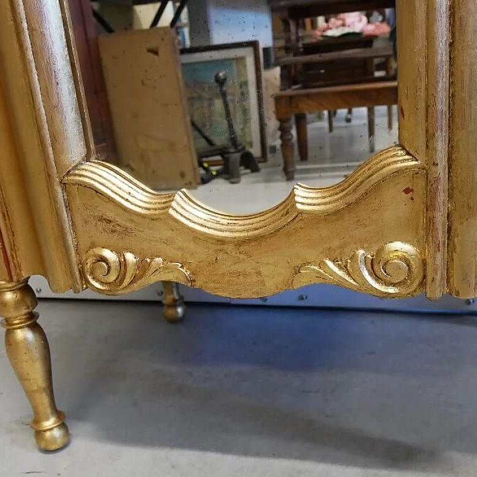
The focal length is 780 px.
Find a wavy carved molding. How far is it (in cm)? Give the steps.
Position in the image: (255, 238)
Opposite edges: (77, 235), (422, 232)
Size in pixels = sqrt((422 - 77)^2 + (235 - 232)^2) = 345 px
True size: about 34.3 cm
Distance from the camera = focal length * true size / size in pixels = 780 * 34.3 / 345 = 77.5 cm
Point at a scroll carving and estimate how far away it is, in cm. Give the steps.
Position in the image: (371, 271)
Opposite edges: (296, 277), (425, 268)
Size in pixels = sqrt((425 - 296)^2 + (277 - 268)^2) = 129 px
True size: about 12.4 cm
Distance from the camera = focal length * true size / size in pixels = 780 * 12.4 / 129 = 75.0 cm
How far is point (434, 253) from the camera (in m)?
0.73
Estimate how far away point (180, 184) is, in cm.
81.5
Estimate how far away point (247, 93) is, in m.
0.80
